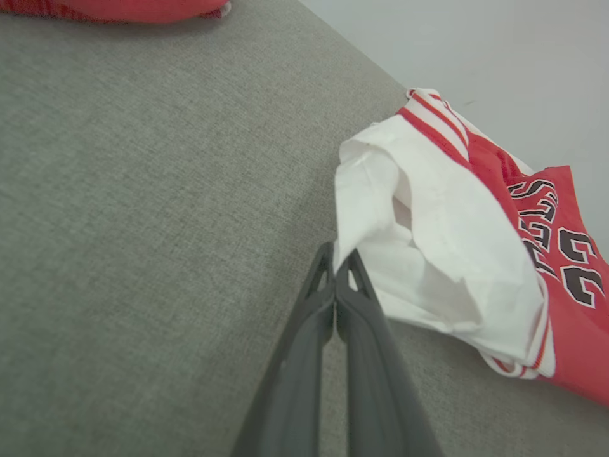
Question: Estimate the camera's range to the spot at (x=222, y=320). Round it.
Answer: 11 cm

Question: If I'm looking through this camera, how far away is the spot at (x=259, y=101)? Round it.
Answer: 17 cm

Question: hey which is further back, the spot at (x=66, y=184) or the spot at (x=338, y=298)
Answer: the spot at (x=66, y=184)

Question: Estimate how far from the lens the spot at (x=113, y=316) is. Round it.
Answer: 10 cm

Question: distance camera the spot at (x=554, y=47)
Round it.
Answer: 40 cm

